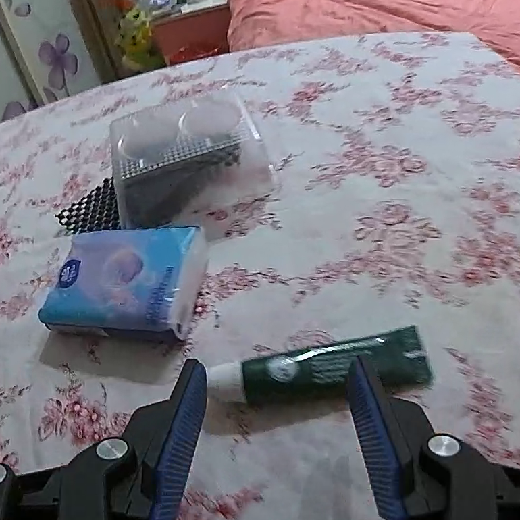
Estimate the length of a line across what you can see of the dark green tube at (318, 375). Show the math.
Physical span ≈ 1.7 cm
Endpoints: (315, 347), (321, 397)
Span in pixels = √((321 − 315)² + (397 − 347)²) = 50 px
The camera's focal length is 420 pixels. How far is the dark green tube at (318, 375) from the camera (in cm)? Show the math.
Depth = focal length × physical span / span in pixels = 420 × 1.7 / 50 = 14.3 cm
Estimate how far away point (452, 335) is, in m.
0.150
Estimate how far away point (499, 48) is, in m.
0.929
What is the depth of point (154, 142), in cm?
20.0
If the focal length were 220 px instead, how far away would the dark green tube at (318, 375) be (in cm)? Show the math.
Depth = focal length × physical span / span in pixels = 220 × 1.7 / 50 = 7.5 cm
